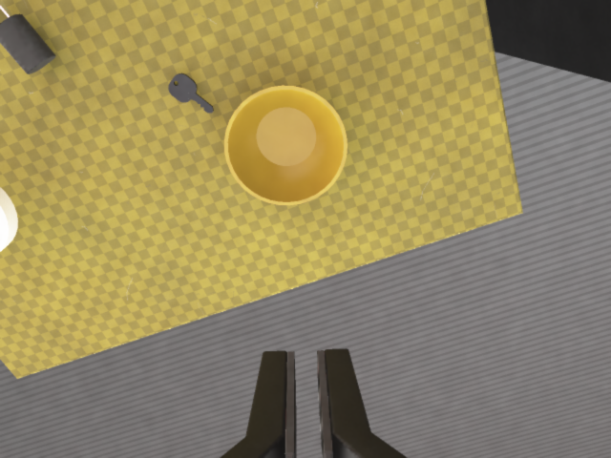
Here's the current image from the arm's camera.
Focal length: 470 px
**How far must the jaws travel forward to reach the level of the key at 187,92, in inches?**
Approximately 12.6 in

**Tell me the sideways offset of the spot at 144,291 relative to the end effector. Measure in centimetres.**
16.2 cm to the left

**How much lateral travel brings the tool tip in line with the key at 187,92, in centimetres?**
9.4 cm to the left

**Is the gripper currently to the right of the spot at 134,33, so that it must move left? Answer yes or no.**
Yes

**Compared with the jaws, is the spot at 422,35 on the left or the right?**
Right

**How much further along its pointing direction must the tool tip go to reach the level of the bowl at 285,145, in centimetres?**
Approximately 32.2 cm

